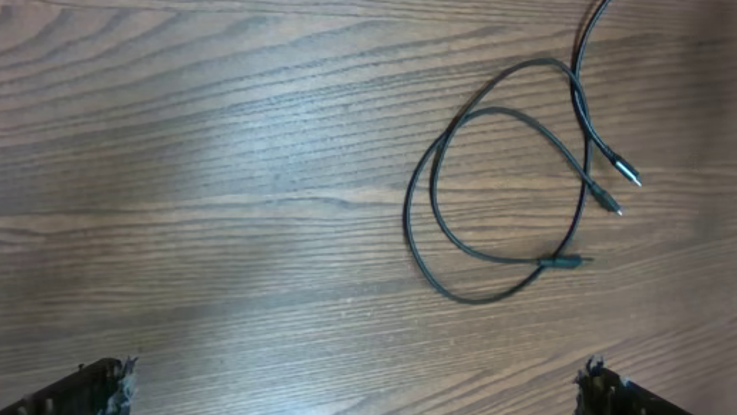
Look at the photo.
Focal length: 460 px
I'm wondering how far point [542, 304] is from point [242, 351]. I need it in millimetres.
Around 256 mm.
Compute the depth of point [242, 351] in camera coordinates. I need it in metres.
Around 0.323 m.
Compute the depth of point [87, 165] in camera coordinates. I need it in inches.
Around 11.1 in.
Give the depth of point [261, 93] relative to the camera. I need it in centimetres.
Around 31.4 cm.
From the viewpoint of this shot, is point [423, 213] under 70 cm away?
Yes.
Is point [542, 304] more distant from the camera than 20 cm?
Yes.
